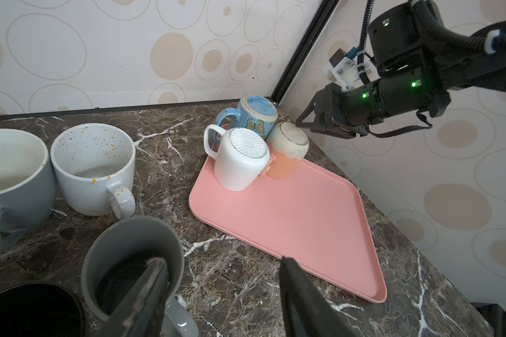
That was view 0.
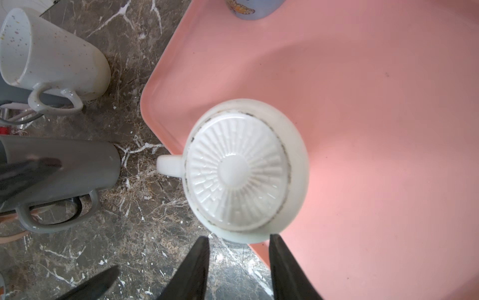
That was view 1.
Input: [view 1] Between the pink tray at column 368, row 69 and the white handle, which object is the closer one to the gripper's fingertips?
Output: the white handle
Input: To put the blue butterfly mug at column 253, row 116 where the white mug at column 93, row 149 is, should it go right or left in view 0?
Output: left
